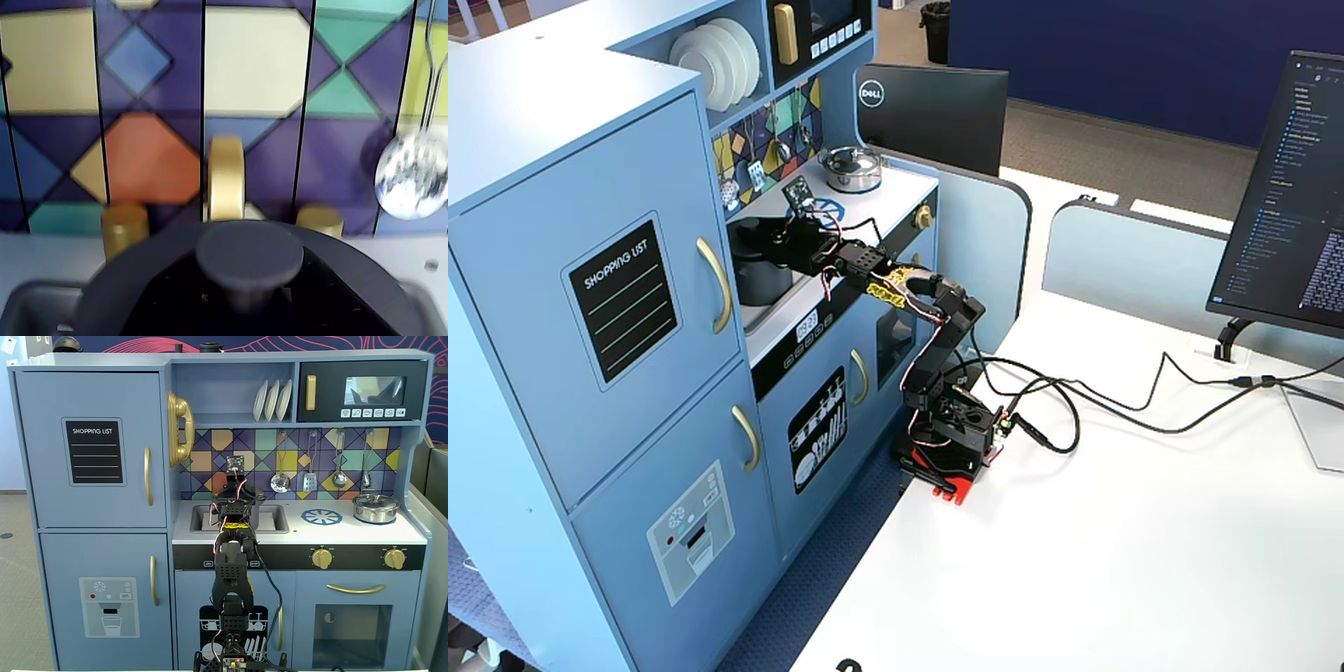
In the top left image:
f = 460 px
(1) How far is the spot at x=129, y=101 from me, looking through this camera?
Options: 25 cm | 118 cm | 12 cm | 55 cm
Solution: 25 cm
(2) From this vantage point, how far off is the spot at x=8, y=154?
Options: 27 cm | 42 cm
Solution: 27 cm
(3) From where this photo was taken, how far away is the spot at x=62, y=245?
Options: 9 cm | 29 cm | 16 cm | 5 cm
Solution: 29 cm
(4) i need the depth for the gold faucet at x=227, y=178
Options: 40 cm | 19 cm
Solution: 19 cm
